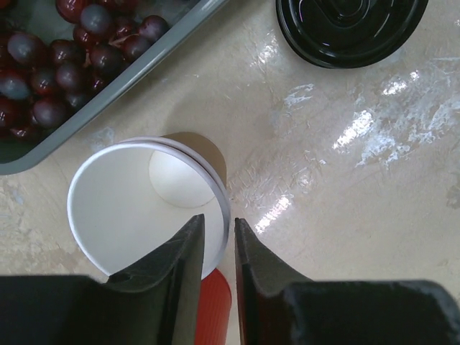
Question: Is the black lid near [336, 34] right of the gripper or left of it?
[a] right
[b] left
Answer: [a]

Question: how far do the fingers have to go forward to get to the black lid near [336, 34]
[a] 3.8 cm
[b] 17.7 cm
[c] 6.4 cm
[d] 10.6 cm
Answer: [d]

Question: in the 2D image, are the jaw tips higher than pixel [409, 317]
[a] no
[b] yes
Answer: [b]

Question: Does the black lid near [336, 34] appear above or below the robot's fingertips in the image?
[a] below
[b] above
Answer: [b]

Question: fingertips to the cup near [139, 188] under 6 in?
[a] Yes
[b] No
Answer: [a]

